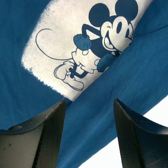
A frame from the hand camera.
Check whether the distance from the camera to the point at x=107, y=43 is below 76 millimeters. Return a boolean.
false
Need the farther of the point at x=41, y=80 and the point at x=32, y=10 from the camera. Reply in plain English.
The point at x=41, y=80 lies farther out.
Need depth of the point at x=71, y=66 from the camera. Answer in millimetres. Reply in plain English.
194 millimeters or so.
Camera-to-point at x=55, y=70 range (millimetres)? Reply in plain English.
It's about 198 millimeters away.
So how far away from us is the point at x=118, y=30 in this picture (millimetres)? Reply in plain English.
It's roughly 172 millimeters from the lens.
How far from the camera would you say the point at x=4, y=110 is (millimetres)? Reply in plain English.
Approximately 230 millimeters.
